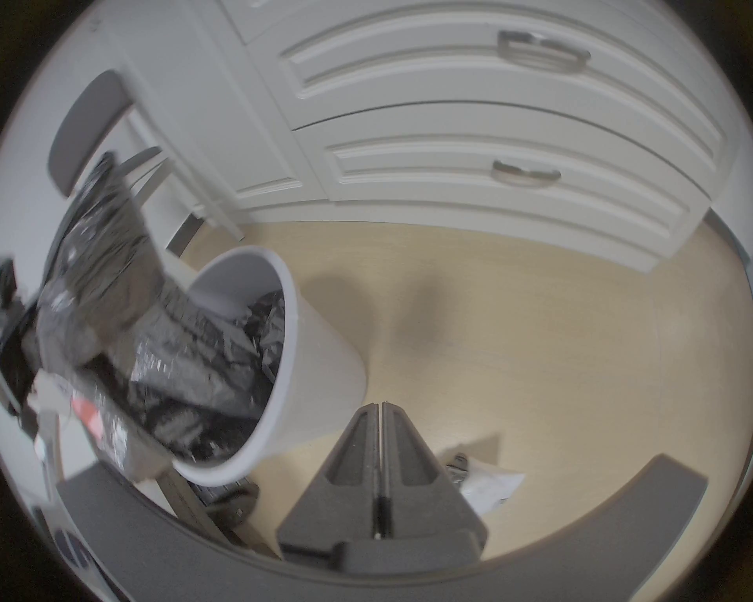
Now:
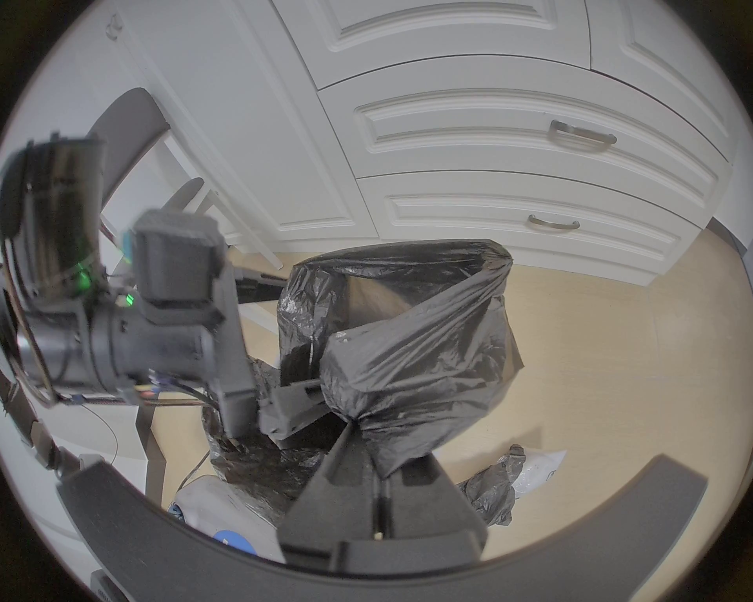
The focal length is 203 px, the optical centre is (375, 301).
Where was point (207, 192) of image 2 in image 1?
[162, 160]
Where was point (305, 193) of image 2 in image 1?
[251, 154]
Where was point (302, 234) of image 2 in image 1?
[257, 200]
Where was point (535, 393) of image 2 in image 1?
[497, 389]
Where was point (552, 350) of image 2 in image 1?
[525, 336]
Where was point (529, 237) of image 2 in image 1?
[498, 193]
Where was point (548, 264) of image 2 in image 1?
[527, 233]
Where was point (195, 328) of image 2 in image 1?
moved
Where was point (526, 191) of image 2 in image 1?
[485, 127]
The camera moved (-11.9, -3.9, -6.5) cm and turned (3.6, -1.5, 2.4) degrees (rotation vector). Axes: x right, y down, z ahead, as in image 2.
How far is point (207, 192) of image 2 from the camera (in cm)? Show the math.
Match in image 1: (162, 160)
Lens distortion: too large to triangulate
Depth by eye ~ 39.7 cm
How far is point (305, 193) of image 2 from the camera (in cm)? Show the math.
Match in image 1: (251, 154)
Lens distortion: too large to triangulate
Depth by eye ~ 45.5 cm
